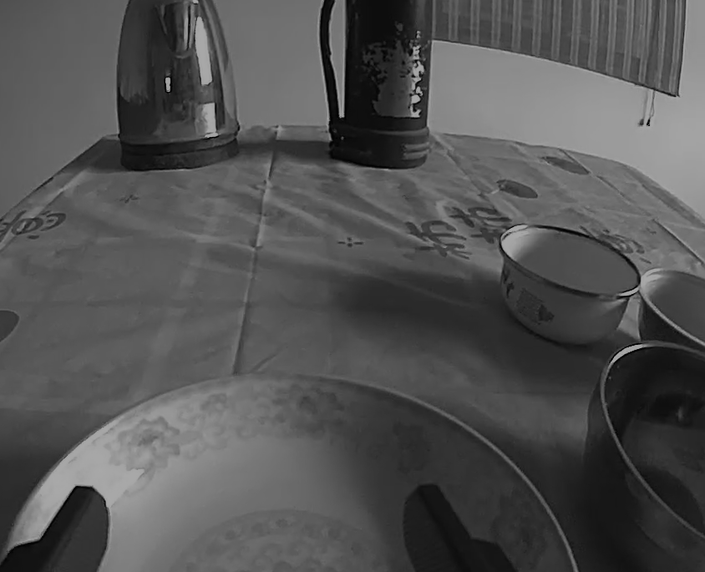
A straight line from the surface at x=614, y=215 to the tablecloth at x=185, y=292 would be 527 millimetres long.
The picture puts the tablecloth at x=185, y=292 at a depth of 345 millimetres.
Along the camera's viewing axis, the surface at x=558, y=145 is 1951 millimetres out.
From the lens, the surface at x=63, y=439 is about 217 millimetres away.
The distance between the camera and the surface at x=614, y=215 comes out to 592 millimetres.
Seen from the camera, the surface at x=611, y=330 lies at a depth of 315 millimetres.
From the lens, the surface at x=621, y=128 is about 1907 millimetres away.
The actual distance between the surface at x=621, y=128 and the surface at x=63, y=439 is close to 2274 millimetres.
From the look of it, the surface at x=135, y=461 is 160 millimetres from the camera.
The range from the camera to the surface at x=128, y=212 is 469 millimetres.
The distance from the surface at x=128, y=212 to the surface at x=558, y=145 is 1906 millimetres.
